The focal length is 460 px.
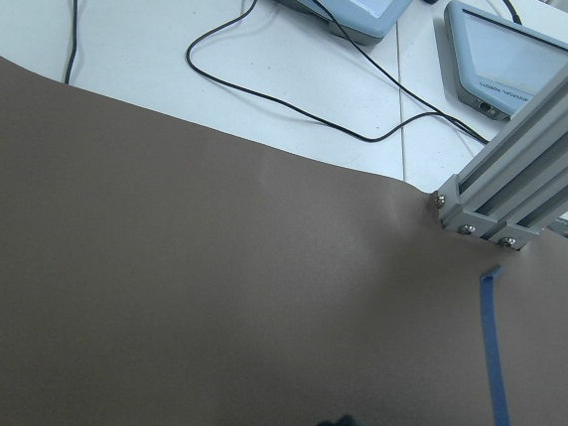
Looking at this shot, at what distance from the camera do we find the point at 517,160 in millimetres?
257

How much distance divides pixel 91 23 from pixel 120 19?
0.031 meters

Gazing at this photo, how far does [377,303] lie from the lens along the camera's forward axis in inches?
10.64

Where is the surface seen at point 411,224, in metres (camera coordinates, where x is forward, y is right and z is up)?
(0.310, 0.086, -0.008)

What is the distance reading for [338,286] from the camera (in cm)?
26.9

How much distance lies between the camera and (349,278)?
0.899 feet

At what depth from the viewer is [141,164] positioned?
0.275 m

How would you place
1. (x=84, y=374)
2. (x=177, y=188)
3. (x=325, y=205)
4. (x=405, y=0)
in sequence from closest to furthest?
(x=84, y=374) → (x=177, y=188) → (x=325, y=205) → (x=405, y=0)

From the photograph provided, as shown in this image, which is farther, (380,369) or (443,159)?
(443,159)

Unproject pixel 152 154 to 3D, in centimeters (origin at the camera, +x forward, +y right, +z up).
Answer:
(28.1, -7.9, 3.5)

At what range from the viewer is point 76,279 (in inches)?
8.96

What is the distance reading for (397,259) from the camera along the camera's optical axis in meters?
0.292

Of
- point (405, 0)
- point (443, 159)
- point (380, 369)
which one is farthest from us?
point (405, 0)

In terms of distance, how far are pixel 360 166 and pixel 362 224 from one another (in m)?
0.194

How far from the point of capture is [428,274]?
0.292 m

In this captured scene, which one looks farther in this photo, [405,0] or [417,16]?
[417,16]

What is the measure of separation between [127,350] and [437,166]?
0.406 metres

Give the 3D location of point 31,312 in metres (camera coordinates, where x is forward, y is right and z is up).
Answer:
(0.213, -0.115, -0.045)

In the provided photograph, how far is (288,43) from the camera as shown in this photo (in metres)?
0.560

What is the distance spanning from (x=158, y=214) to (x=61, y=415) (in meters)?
0.108

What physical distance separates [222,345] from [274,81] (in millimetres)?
354

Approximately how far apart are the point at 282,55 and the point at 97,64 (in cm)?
20.6

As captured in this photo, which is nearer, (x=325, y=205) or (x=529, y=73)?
(x=325, y=205)
